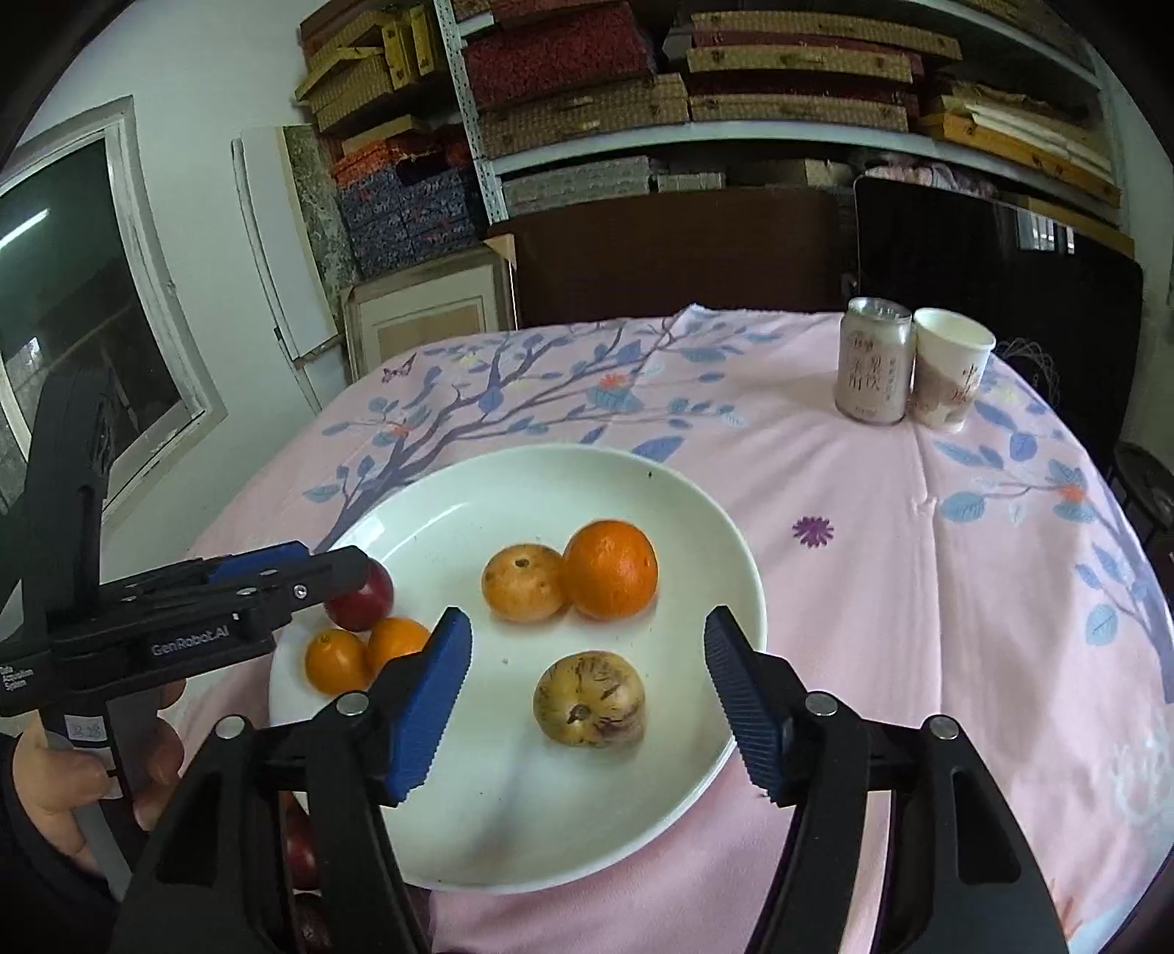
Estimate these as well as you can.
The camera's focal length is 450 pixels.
Setting something down next to the bright orange near <611, 558> but not between the bright orange near <611, 558> and the paper cup, which side of the bright orange near <611, 558> should it go, left or right? Answer in JSON.
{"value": "left"}
If I'm facing the camera, should I look to my left or right of the bright orange near <611, 558> to find the paper cup? Answer in JSON.
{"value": "left"}
Suppose the speckled yellow fruit near <589, 701> and the paper cup were shifted, keeping their distances from the camera, so it looked straight through both. Which would be at the back, the paper cup or the speckled yellow fruit near <589, 701>? Answer in JSON.
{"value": "the paper cup"}
If a photographer sorted just the speckled yellow fruit near <589, 701> and the paper cup into near and far layers, would the speckled yellow fruit near <589, 701> go in the background or the foreground? Answer in JSON.
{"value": "the foreground"}
